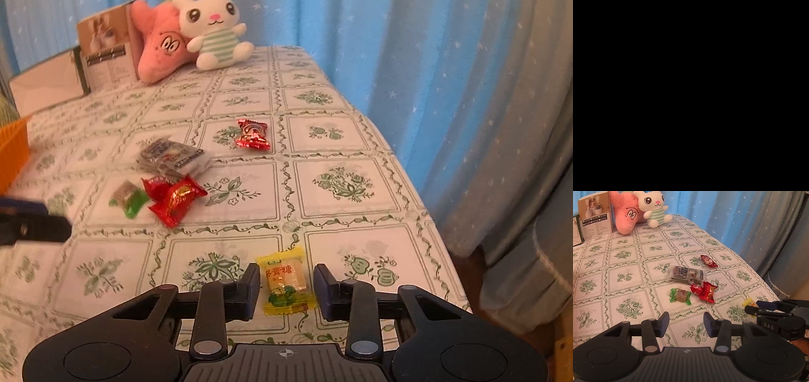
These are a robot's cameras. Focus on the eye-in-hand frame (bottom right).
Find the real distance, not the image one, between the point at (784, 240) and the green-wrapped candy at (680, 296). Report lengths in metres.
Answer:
1.161m.
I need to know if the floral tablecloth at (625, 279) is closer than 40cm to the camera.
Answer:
Yep.
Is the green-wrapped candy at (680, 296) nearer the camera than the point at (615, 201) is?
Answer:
Yep.
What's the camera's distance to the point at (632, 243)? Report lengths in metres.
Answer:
0.340m.
